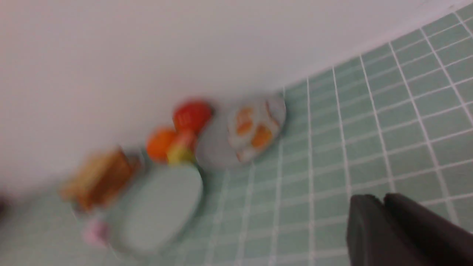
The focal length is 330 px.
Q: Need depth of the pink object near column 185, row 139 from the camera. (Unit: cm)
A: 62.5 cm
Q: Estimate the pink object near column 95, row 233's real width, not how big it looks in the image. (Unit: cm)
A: 4.5 cm
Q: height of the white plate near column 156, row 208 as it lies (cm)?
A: 1.8 cm
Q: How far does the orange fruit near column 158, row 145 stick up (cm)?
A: 5.4 cm
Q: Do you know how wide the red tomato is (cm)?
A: 7.0 cm
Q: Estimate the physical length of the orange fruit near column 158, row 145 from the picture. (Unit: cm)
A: 7.1 cm
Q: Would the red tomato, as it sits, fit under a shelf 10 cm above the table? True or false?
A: True
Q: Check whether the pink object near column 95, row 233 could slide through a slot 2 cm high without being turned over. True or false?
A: False
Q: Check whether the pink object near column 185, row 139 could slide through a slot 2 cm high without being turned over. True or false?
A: False
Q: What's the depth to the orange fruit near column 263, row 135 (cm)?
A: 54.6 cm
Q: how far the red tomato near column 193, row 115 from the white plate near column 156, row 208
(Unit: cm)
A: 18.6 cm
